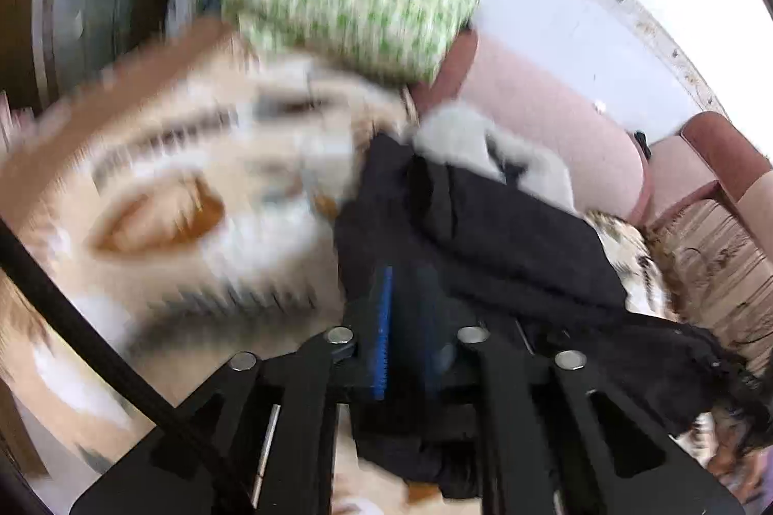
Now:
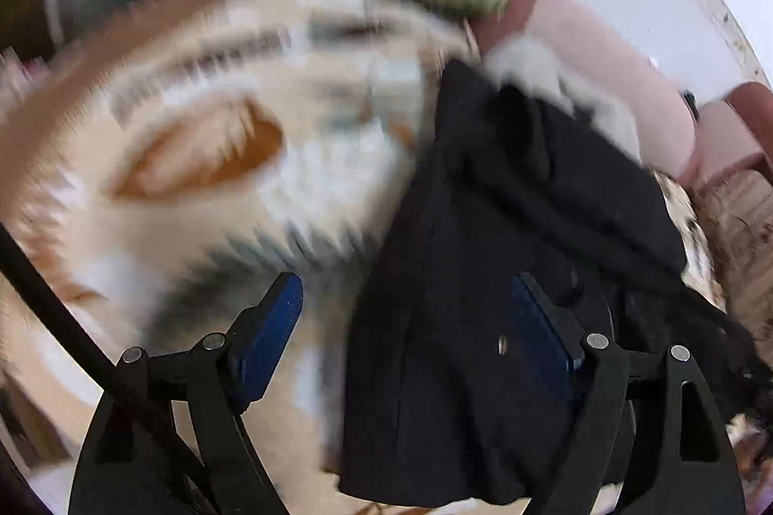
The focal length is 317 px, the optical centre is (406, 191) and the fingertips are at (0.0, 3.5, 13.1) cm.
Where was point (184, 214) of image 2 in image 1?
[149, 269]
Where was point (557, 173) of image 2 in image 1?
[459, 233]
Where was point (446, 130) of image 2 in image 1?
[358, 202]
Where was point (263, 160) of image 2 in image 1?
[207, 230]
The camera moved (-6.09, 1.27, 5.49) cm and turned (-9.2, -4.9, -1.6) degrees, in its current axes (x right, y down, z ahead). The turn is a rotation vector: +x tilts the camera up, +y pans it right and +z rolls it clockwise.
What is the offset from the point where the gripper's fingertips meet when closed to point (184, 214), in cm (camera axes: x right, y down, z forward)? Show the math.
Same point in image 1: (149, 269)
Lens distortion: too large to triangulate
Depth by eye ≈ 18.3 cm
Right of the camera ≈ -15.7 cm
Down from the camera ≈ 1.6 cm
Offset = (right, down, depth) - fingertips = (-15.7, 1.6, 18.3) - (0.0, 3.5, 13.1) = (-15.7, -1.9, 5.2) cm
Between the fingers? no
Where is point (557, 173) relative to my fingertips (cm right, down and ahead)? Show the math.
Same point in image 1: (459, 233)
Lens distortion: too large to triangulate
Depth by eye ≈ 29.4 cm
Right of the camera ≈ 15.2 cm
Down from the camera ≈ -1.8 cm
Offset = (right, down, depth) - fingertips = (15.2, -1.8, 29.4) - (0.0, 3.5, 13.1) = (15.2, -5.3, 16.3) cm
Between the fingers? no
